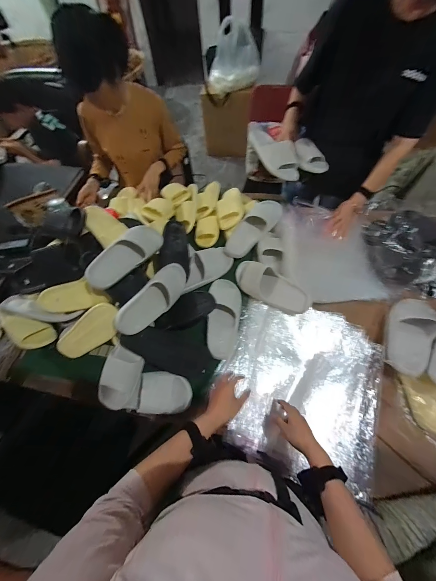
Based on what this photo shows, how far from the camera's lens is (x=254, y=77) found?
1.687 m

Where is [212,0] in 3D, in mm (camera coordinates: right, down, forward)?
(-35, -1899, 1470)

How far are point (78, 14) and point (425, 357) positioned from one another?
4.329 ft

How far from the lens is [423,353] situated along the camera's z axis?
57.4 cm

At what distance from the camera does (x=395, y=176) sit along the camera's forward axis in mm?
1165

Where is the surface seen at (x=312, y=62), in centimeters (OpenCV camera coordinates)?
(33.3, -80.6, 79.3)

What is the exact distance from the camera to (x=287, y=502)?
34.0 cm

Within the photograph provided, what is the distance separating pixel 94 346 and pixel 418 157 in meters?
1.620

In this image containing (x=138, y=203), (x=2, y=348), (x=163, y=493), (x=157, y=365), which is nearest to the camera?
(x=163, y=493)

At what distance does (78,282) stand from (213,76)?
6.054 feet

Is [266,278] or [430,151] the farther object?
[430,151]

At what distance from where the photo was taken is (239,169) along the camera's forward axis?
2.100 meters

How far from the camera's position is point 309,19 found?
152.0 centimetres

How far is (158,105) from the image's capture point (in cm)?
87.7

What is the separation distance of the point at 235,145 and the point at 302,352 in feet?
6.428

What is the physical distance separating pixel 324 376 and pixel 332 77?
101.2cm

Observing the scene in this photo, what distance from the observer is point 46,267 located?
2.328 ft

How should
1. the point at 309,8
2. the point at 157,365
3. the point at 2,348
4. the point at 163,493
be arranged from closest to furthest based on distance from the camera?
the point at 163,493, the point at 157,365, the point at 2,348, the point at 309,8

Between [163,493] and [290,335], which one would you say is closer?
[163,493]

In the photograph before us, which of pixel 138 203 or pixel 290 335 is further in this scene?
pixel 138 203

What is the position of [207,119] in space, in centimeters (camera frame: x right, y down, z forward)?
(-8.4, -140.9, 184.4)

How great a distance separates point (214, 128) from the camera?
1.886m

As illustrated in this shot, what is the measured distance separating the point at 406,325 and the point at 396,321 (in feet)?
0.088
